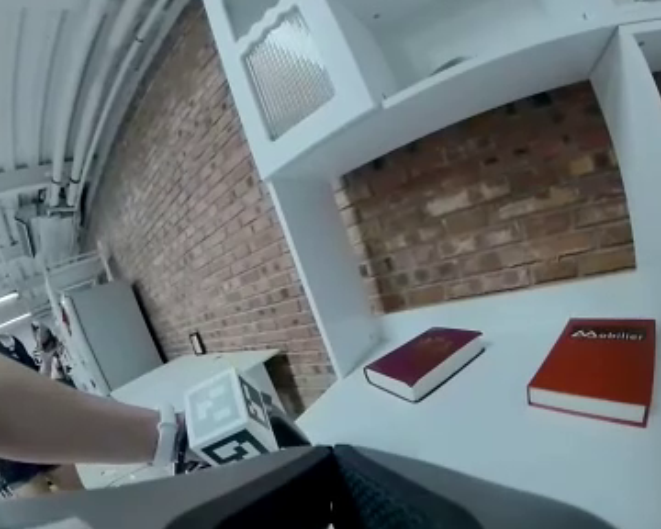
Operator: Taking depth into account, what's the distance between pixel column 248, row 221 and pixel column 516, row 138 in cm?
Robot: 95.8 centimetres
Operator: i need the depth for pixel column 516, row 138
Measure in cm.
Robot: 57.3 centimetres
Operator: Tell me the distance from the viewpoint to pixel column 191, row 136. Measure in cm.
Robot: 122.5 centimetres
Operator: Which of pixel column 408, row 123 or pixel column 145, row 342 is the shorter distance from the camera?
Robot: pixel column 408, row 123
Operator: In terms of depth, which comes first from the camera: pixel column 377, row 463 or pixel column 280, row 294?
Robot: pixel column 377, row 463
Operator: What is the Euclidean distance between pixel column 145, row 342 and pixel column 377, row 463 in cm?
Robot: 249.3 centimetres
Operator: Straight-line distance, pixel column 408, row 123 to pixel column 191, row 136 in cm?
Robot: 110.8 centimetres
